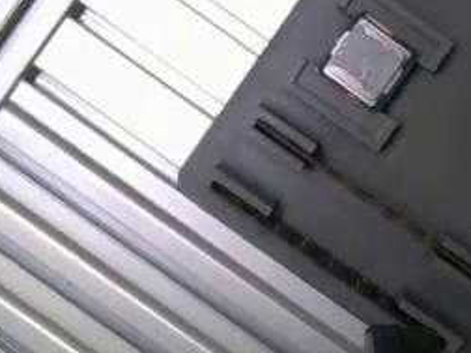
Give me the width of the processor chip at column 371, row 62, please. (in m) The processor chip at column 371, row 62 has a width of 0.035 m.
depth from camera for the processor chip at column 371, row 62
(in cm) From the viewpoint of this photo, the processor chip at column 371, row 62 is 35.6 cm away.
